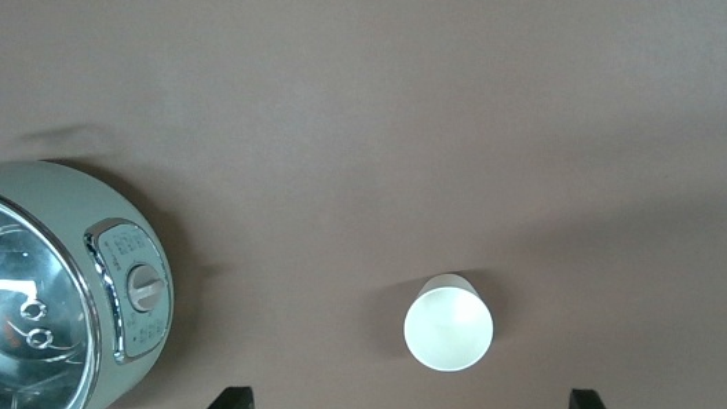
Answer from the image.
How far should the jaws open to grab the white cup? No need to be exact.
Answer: Roughly 8 centimeters
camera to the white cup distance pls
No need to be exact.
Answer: Roughly 46 centimeters
